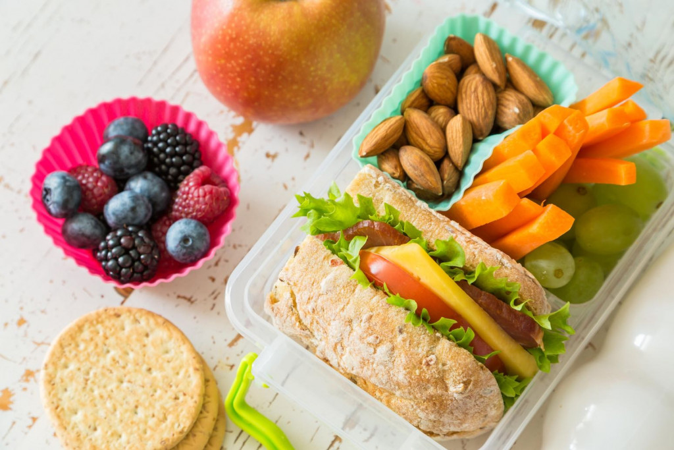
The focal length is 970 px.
Question: Determine the length of the teal silicone cup at (433, 51). A rough figure will do. Reply in plain English.
Answer: 8 centimetres or so.

Question: Who is nearer to the camera, the sandwich at (416, 308) or the pink silicone cup at (85, 151)? Reply in plain English.
Answer: The sandwich is in front.

Question: The sandwich at (416, 308) less wide than 10 centimetres?
Answer: Yes

Question: Can the hand, opened 10 centimetres, get around the pink silicone cup at (85, 151)?
Answer: Yes

